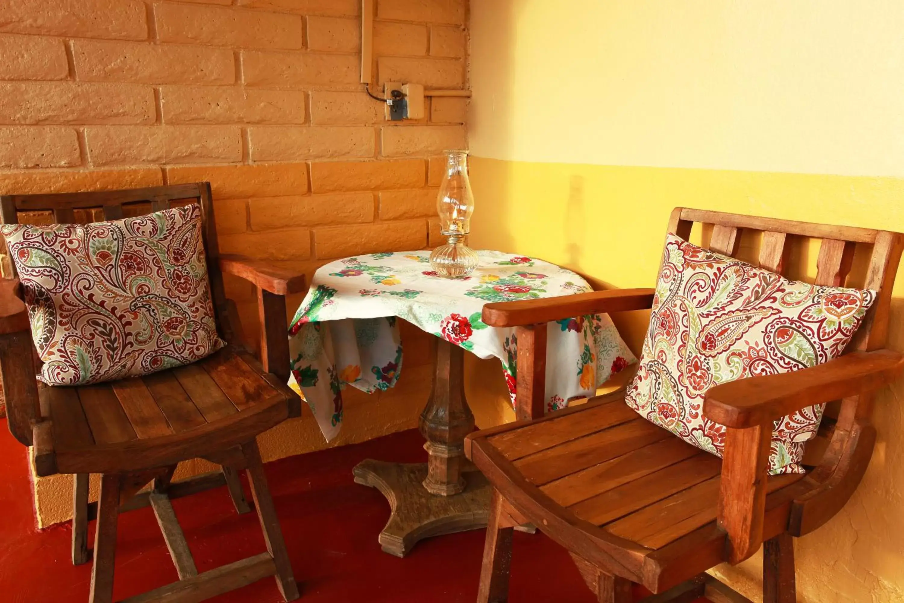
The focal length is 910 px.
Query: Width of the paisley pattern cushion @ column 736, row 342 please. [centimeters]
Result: 42.1 cm
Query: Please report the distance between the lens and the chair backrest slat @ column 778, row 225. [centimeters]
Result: 165.9 cm
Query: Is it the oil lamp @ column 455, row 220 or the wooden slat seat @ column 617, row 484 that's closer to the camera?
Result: the wooden slat seat
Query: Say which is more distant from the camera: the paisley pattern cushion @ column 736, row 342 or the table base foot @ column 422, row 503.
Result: the table base foot
